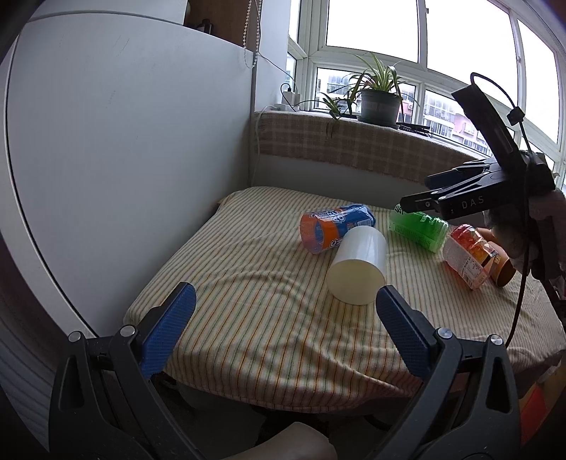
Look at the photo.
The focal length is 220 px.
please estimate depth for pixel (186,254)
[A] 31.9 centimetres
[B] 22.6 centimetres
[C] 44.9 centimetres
[A]
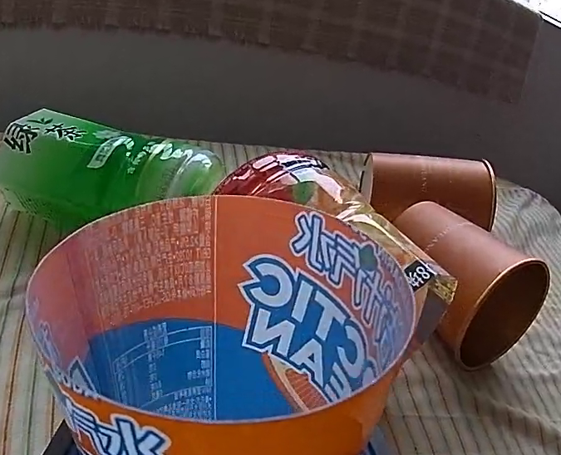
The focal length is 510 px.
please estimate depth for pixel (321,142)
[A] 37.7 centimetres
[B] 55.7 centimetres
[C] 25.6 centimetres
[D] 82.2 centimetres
[B]
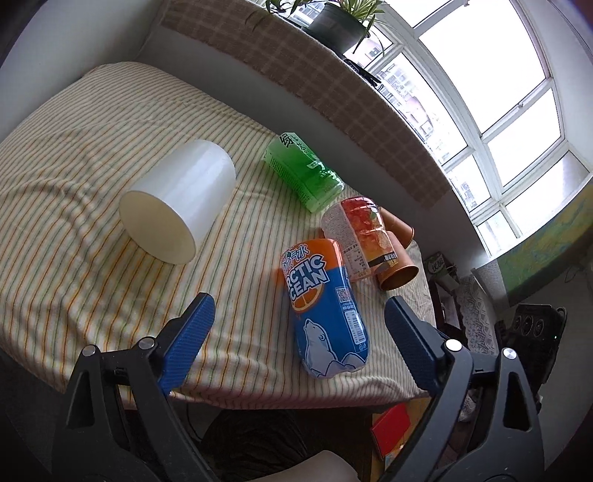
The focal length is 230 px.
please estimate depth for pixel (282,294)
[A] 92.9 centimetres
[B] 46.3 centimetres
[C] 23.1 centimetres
[C]
